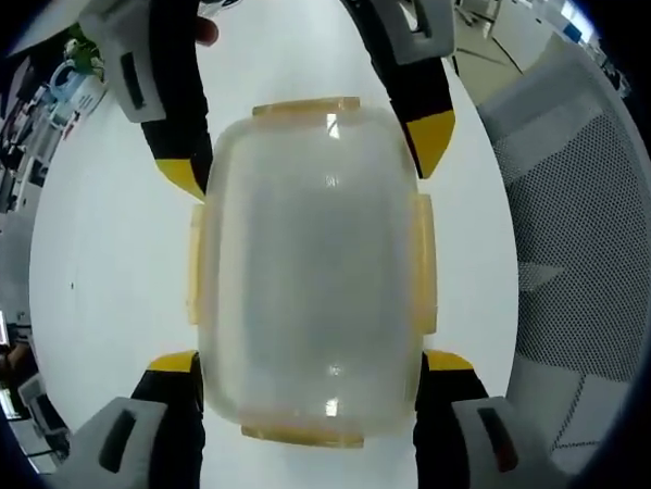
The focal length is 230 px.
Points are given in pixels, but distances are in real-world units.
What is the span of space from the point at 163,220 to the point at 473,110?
0.349 metres

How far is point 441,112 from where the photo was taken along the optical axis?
0.071 m

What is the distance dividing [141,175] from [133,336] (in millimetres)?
191

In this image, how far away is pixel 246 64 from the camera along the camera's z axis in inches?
8.73

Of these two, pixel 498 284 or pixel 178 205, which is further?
pixel 178 205

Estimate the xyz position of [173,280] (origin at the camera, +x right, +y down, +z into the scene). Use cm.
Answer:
(-14.0, 3.4, 17.8)

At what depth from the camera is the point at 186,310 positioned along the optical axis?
17.1 centimetres

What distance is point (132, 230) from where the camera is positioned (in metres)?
0.194

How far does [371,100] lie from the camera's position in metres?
0.191

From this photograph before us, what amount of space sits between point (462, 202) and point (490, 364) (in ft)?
0.465

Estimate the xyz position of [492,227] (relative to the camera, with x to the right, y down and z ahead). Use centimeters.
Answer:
(14.4, -1.5, 15.9)

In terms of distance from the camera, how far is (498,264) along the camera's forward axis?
0.153 meters

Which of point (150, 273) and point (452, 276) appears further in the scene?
point (150, 273)

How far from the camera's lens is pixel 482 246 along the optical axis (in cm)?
15.7

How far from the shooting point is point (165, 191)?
0.196 metres

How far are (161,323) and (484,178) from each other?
0.333m

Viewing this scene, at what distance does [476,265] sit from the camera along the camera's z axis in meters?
0.155

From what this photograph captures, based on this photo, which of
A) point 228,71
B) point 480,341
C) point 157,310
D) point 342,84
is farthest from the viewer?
point 228,71

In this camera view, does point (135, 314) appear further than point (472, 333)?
Yes

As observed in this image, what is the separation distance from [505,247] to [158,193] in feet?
1.133

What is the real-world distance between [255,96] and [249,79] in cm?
3.9

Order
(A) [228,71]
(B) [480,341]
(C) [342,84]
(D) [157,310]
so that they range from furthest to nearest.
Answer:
(A) [228,71] > (C) [342,84] > (D) [157,310] > (B) [480,341]

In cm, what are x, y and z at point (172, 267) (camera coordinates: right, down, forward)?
(-14.3, 2.2, 18.0)
